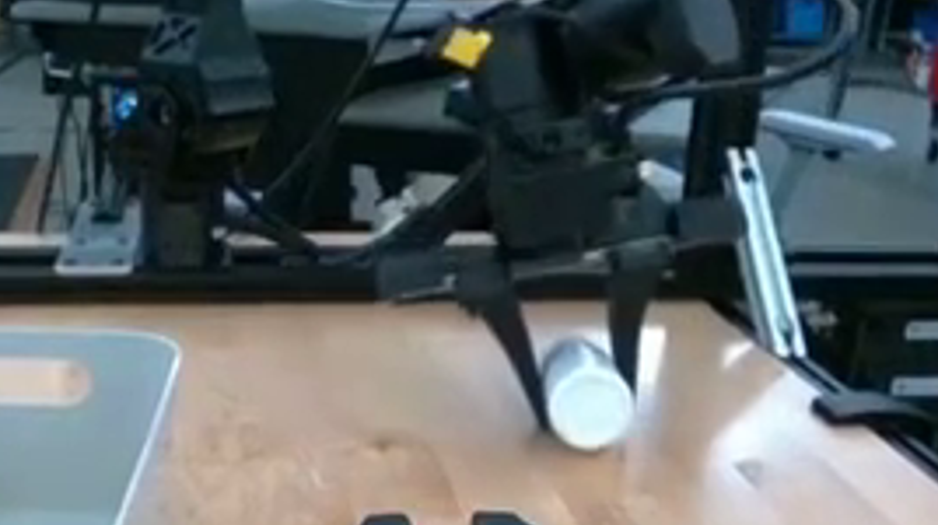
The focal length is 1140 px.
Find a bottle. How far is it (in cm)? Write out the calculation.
Location: (589, 390)
Edge pixels: (583, 336), (595, 450)
Span in pixels = sqrt((595 - 583)**2 + (450 - 336)**2) = 115 px
Physical span ~ 5.8 cm
Depth = focal length * physical span / span in pixels = 1140 * 5.8 / 115 = 57.5 cm
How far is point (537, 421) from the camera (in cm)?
59.5
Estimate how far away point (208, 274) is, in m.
0.767
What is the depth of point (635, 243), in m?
0.553
